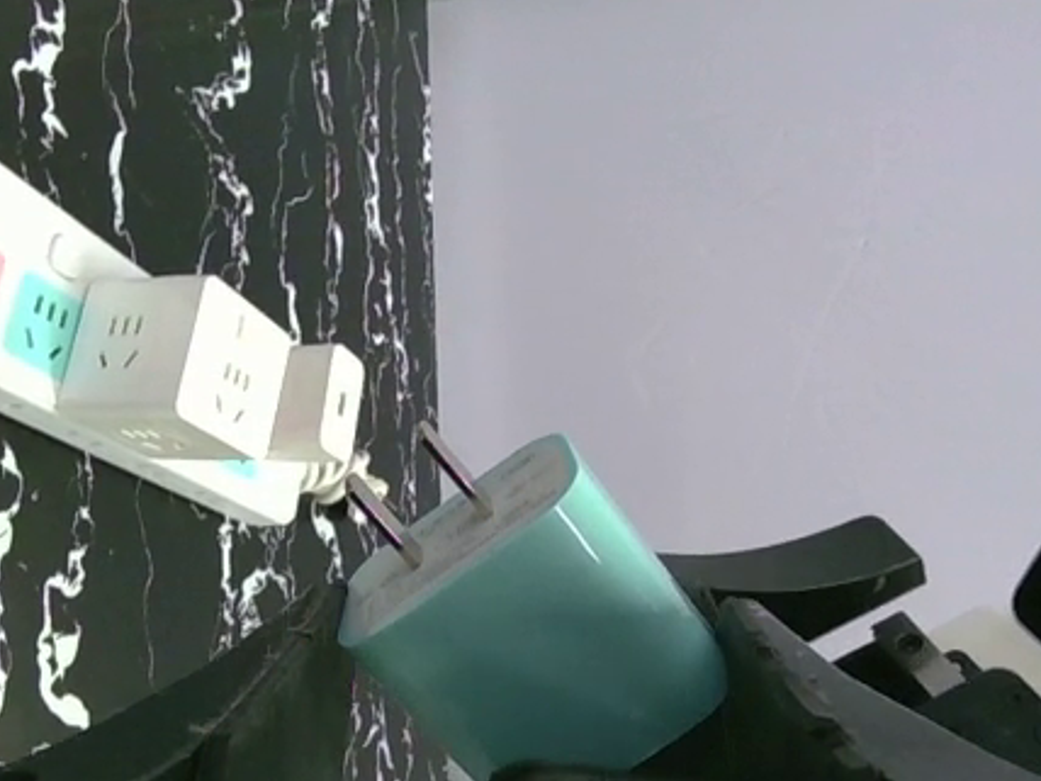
If the pale blue block at (x=541, y=636) tows the plug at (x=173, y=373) behind it, which way is the pair heading in the image, right or left? Format: JSON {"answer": "right"}
Which direction, left or right, must x grow across the image so that the plug gets a larger x than the pale blue block at (x=541, y=636)? Format: JSON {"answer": "left"}
To photograph it on a seamless paper sweep, which of the pale blue block at (x=541, y=636) or the plug would need the shorter sheet? Format: JSON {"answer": "the pale blue block"}
When painting this scene from back to front, would the pale blue block at (x=541, y=636) be painted after the plug? Format: JSON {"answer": "yes"}
If a background remover erased everything farther away than the nearer of the plug and the pale blue block at (x=541, y=636), would the plug survive? Format: JSON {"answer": "no"}
